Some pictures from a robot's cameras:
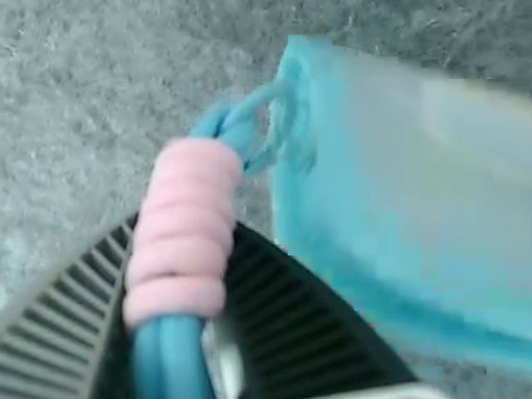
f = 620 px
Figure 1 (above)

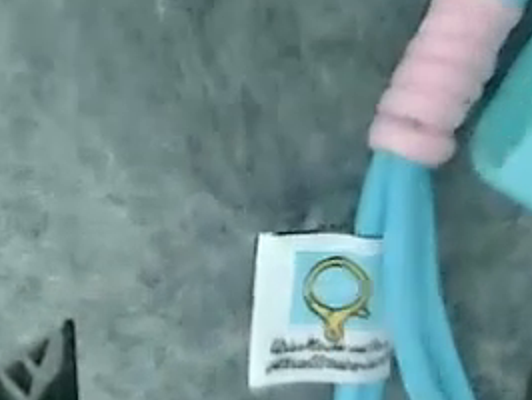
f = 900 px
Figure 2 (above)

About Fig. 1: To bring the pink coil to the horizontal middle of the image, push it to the right.
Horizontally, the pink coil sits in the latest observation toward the right.
